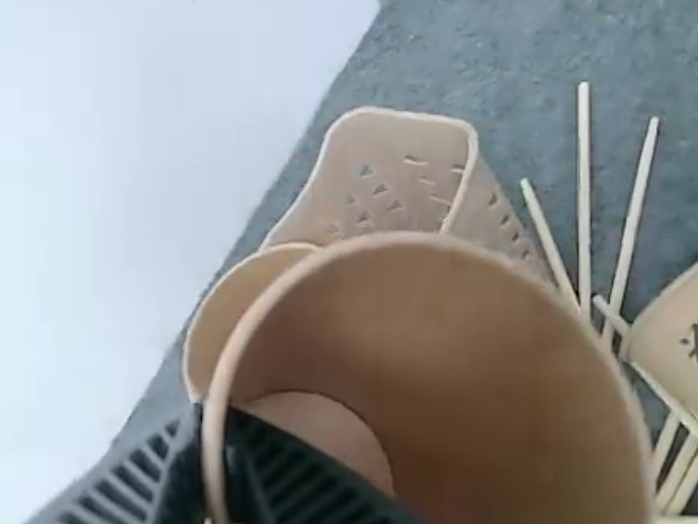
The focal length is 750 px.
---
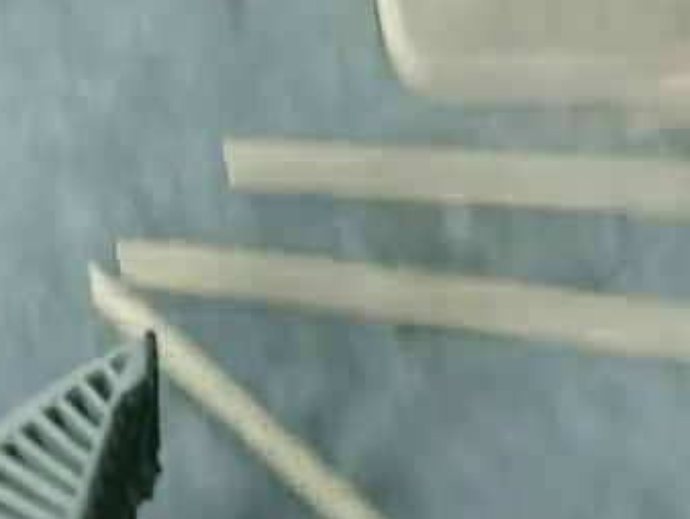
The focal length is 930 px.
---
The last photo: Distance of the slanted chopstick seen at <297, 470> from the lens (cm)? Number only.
25.1
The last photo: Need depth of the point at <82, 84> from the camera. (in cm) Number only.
23.7
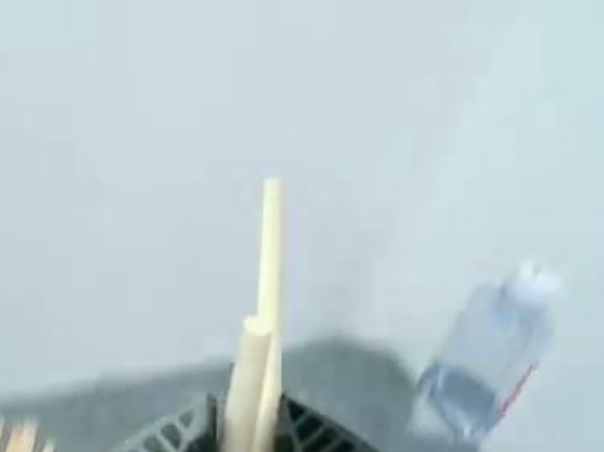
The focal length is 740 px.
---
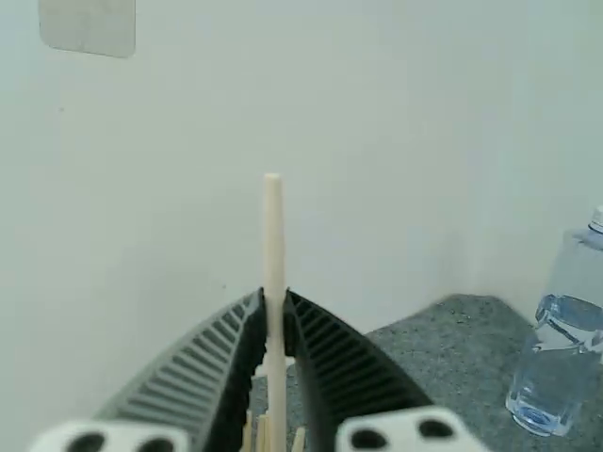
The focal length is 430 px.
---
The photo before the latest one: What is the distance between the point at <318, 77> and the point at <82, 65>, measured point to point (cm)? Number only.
21.2
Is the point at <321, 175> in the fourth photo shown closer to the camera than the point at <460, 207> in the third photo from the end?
No.
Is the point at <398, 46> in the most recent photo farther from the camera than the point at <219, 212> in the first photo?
No.
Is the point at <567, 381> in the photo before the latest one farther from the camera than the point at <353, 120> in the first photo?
Yes.
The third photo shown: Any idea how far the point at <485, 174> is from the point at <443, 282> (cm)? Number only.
12.2
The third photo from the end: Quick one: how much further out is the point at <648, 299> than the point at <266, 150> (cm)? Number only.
4.5
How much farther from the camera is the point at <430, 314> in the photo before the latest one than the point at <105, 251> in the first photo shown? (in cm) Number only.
35.9
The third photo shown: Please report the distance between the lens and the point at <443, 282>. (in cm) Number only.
80.2
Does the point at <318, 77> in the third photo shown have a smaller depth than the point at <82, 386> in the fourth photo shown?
No.
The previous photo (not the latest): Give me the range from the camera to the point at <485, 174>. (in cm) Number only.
76.6
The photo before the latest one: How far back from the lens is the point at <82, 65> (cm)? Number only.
47.7
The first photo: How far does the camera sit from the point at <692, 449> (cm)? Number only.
33.5
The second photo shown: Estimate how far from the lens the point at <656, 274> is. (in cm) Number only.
30.0
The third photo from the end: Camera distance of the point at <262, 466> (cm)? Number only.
24.7
